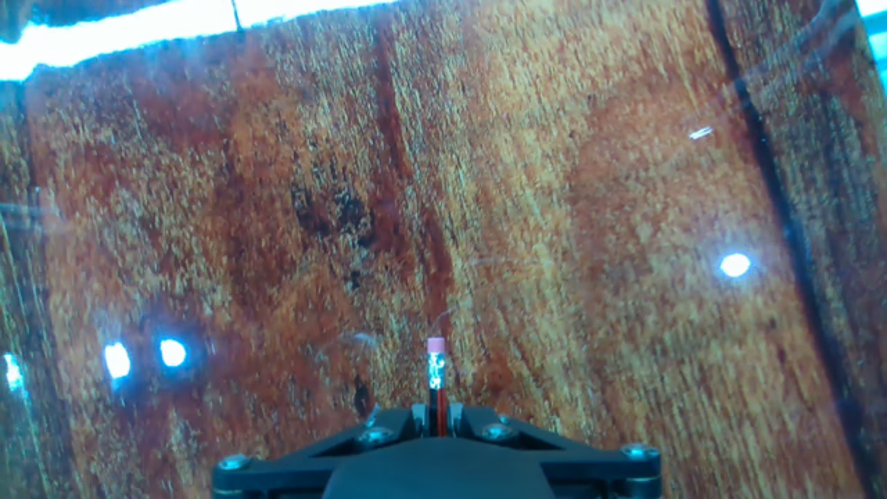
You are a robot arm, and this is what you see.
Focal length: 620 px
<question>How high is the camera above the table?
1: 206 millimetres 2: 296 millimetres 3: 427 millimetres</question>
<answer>2</answer>
